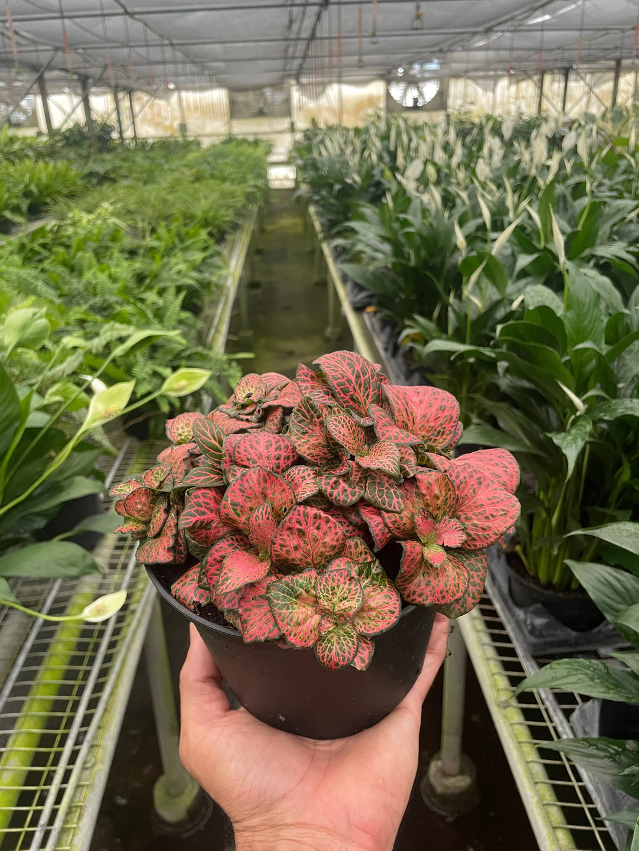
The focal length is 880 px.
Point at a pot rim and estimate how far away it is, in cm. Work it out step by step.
Position in the image: (210, 623)
Endpoints: (154, 587), (428, 607)
Size in the image = sqrt((428 - 154)^2 + (607 - 587)^2) = 275 px
Real size ≈ 14.5 cm
Distance from the camera = focal length * real size / size in the image = 880 * 14.5 / 275 = 46.4 cm
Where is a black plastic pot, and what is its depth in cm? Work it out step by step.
Position in the image: (310, 682)
Endpoints: (218, 666), (412, 684)
Size in the image = sqrt((412 - 218)^2 + (684 - 666)^2) = 195 px
Real size ≈ 10.8 cm
Distance from the camera = focal length * real size / size in the image = 880 * 10.8 / 195 = 48.7 cm
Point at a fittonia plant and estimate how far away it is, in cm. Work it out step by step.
Position in the image: (321, 508)
Endpoints: (120, 512), (515, 501)
Size in the image = sqrt((515 - 120)^2 + (512 - 501)^2) = 395 px
Real size ≈ 20.4 cm
Distance from the camera = focal length * real size / size in the image = 880 * 20.4 / 395 = 45.4 cm
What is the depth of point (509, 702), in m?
0.617
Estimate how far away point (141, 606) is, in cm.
70.1
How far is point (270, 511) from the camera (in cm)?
44.4
